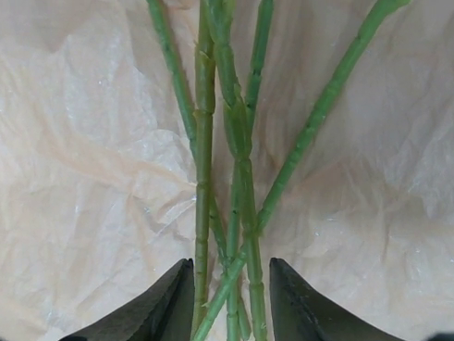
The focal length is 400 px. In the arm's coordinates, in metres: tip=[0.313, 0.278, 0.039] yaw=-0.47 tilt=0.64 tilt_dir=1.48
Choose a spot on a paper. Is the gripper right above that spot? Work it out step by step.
Paper: at (15, 167)
Spot straight below the gripper: (249, 242)
Error right in the picture: about -0.120 m
Error up in the picture: about 0.030 m
Picture right, in the arm's axes = (cos(yaw), sin(yaw)) = (cos(-0.47), sin(-0.47)) = (0.892, -0.453)
Picture up, in the arm's axes = (-sin(yaw), cos(yaw)) = (0.453, 0.892)
Move = error right * picture right + error up * picture up = -0.120 * (0.892, -0.453) + 0.030 * (0.453, 0.892) = (-0.093, 0.081) m
Target = tip + move = (0.313, 0.278) + (-0.093, 0.081) = (0.220, 0.359) m
Length of the move = sqrt((-0.093)^2 + 0.081^2) = 0.123 m
Lined up (within 0.02 m)? 0.123 >= 0.02, so no
